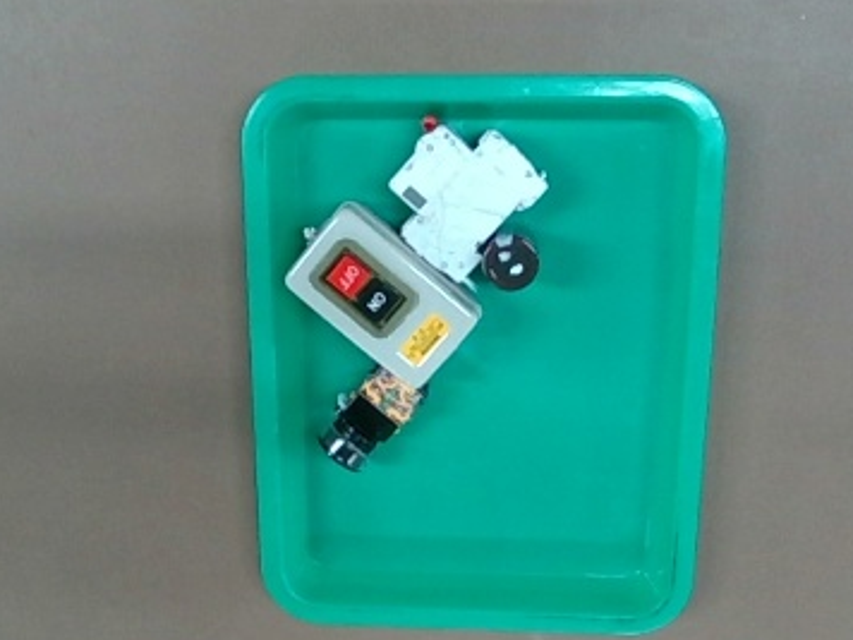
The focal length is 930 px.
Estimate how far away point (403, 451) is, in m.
0.579
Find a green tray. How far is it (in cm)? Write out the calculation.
Position in the image: (485, 562)
Opposite edges: (482, 75), (482, 626)
Apparent span = 626 − 75 = 551 px
Actual span ≈ 33.1 cm
Depth = focal length × actual span / apparent span = 930 × 33.1 / 551 = 55.9 cm
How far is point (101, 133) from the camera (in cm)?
54.5
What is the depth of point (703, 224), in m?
0.507
